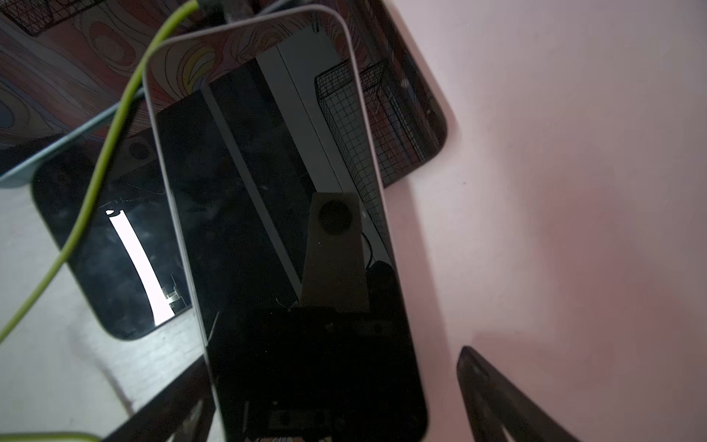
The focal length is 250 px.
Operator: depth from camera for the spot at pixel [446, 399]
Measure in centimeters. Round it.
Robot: 10
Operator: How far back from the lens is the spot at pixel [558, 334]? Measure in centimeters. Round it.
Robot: 11
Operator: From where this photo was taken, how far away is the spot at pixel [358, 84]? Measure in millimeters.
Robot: 99
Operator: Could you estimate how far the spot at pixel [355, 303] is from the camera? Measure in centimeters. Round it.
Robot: 9
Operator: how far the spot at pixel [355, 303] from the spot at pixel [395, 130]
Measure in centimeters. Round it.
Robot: 6
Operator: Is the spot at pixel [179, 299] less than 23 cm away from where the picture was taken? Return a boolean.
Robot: True
